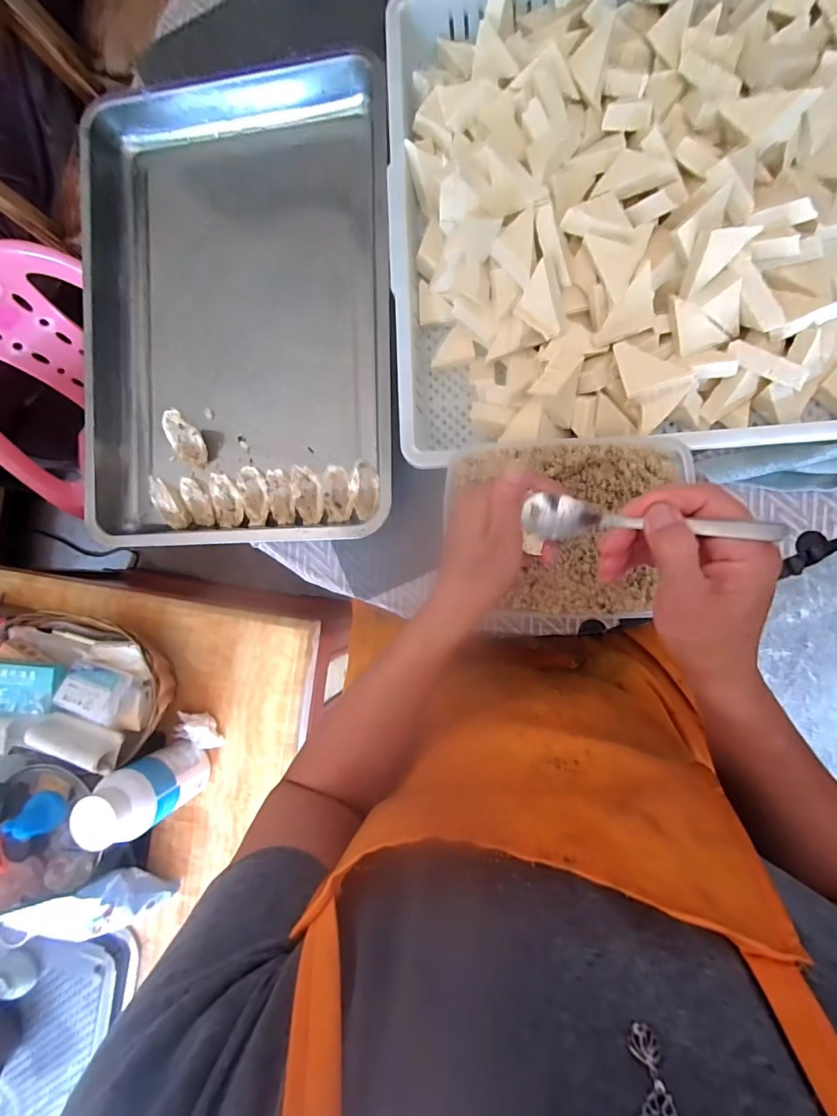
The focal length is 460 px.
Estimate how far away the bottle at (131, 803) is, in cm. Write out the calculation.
Edge pixels: (73, 839), (205, 752)
Actual size ≈ 20.1 cm
Size in pixels = √((205 − 73)² + (839 − 752)²) = 158 px
Depth = focal length × actual size ÷ size in pixels = 460 × 20.1 ÷ 158 = 58.5 cm
